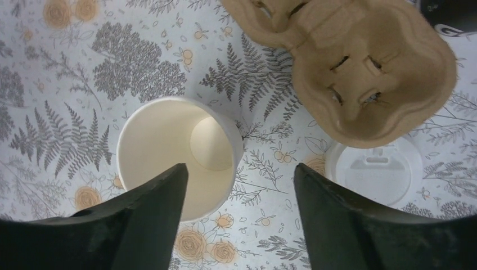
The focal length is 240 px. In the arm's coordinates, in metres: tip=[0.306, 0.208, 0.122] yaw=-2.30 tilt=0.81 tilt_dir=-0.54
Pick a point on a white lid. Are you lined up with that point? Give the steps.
White lid: pixel (378, 171)
Spot straight below the gripper: (262, 145)
Error right in the image ~ 0.114 m
Error up in the image ~ -0.023 m
Image right, in the arm's axes = (cos(yaw), sin(yaw)) = (cos(-2.30), sin(-2.30)) = (-0.666, -0.746)
Image up, in the arm's axes = (-sin(yaw), cos(yaw)) = (0.746, -0.666)
Move = error right * image right + error up * image up = 0.114 * (-0.666, -0.746) + (-0.023) * (0.746, -0.666) = (-0.093, -0.070) m
Goal = tip + move = (0.306, 0.208) + (-0.093, -0.070) = (0.213, 0.138) m
Length of the move = sqrt((-0.093)**2 + (-0.070)**2) = 0.116 m
Lined up (within 0.02 m)? 0.116 >= 0.02, so no
